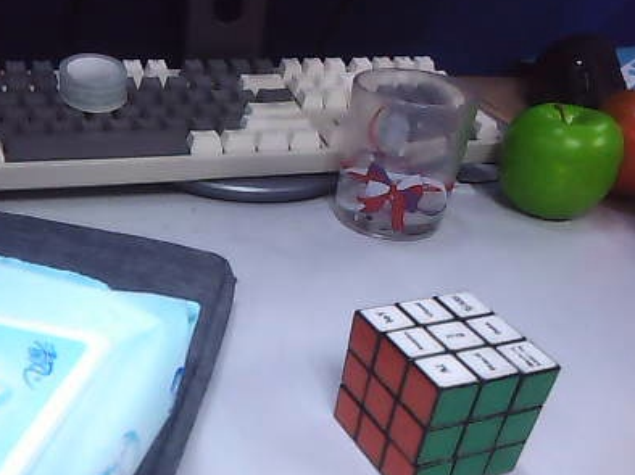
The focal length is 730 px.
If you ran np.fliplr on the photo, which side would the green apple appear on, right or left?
Left
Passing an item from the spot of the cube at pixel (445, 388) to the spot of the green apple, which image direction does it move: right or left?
Right
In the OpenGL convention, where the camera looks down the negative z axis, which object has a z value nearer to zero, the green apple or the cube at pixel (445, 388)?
The cube
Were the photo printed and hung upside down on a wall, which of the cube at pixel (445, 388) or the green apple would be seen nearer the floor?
The green apple
